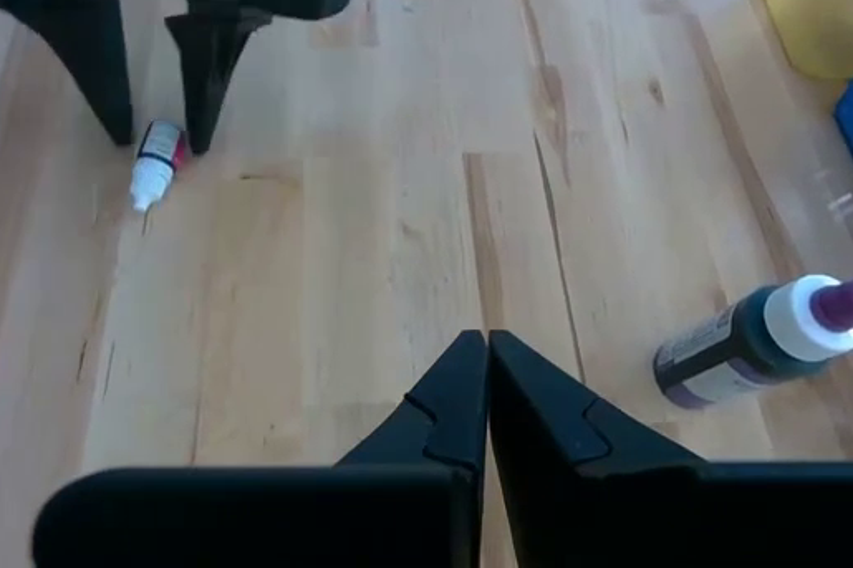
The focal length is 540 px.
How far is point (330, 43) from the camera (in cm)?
33.0
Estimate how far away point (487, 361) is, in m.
0.090
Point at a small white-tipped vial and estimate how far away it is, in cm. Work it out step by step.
Position in the image: (163, 146)
Edges: (134, 205), (175, 124)
Size in pixels = sqrt((175 - 134)^2 + (205 - 124)^2) = 91 px
True size: about 4.8 cm
Distance from the camera = focal length * true size / size in pixels = 540 * 4.8 / 91 = 28.5 cm
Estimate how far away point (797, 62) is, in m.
0.353
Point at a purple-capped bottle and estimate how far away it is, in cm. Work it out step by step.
Position in the image: (767, 343)
Edges: (766, 286), (793, 378)
Size in pixels = sqrt((793 - 766)^2 + (378 - 286)^2) = 96 px
True size: about 3.4 cm
Distance from the camera = focal length * true size / size in pixels = 540 * 3.4 / 96 = 19.1 cm
